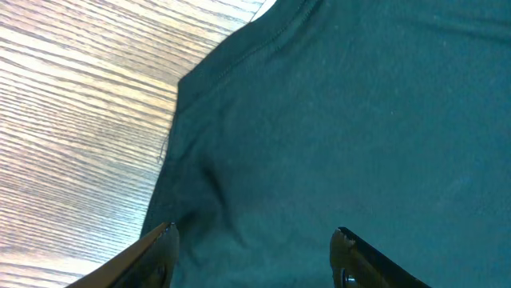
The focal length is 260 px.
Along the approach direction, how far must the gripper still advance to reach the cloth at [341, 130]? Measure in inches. The approach depth from the fingertips to the cloth at [341, 130] is about 5.2 in.
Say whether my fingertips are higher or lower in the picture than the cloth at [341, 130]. The fingertips are lower in the picture.
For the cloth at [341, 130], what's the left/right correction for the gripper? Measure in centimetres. The lateral move that lines the hand up with the cloth at [341, 130] is 7.2 cm right.
